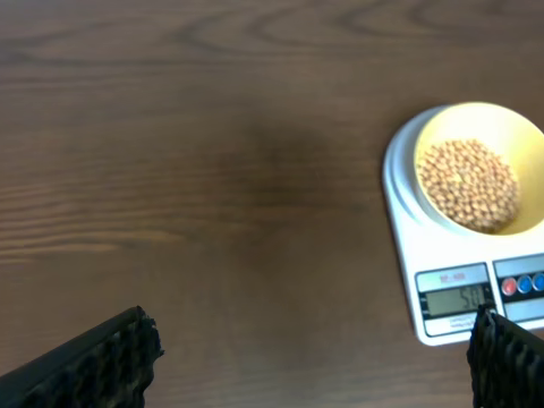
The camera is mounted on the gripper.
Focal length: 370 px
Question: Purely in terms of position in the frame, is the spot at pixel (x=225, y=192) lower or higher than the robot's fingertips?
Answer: The spot at pixel (x=225, y=192) is higher in the frame.

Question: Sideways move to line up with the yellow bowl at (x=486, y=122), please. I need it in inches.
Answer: About 5.9 in right.

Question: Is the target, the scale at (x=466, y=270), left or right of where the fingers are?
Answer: The scale at (x=466, y=270)? right.

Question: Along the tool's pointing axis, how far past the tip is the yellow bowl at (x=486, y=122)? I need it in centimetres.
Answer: 25.4 cm in the pointing direction.

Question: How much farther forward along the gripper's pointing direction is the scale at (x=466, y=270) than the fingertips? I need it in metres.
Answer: The scale at (x=466, y=270): 0.196 m.

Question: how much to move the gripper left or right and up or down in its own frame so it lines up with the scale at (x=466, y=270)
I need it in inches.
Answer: Move 5.2 in right and 4.9 in down.

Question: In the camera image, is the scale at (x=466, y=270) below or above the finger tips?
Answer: In the camera image, the scale at (x=466, y=270) is above the finger tips.

